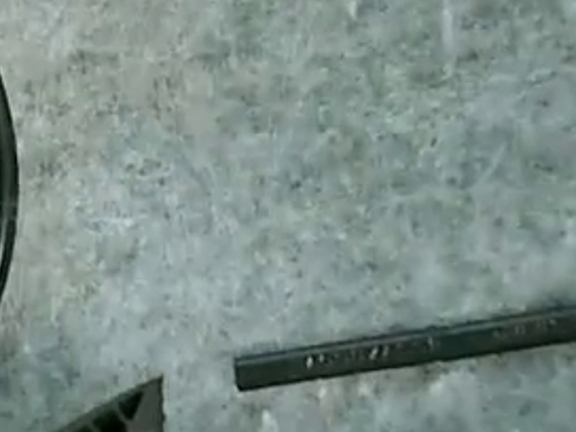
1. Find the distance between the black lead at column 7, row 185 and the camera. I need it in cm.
16.3 cm
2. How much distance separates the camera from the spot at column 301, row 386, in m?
0.146 m
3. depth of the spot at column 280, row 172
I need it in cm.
15.9 cm
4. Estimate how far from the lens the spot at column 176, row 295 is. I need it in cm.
15.5 cm
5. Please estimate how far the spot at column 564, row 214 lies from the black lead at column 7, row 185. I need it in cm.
9.1 cm
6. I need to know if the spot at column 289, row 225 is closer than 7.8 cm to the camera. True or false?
false
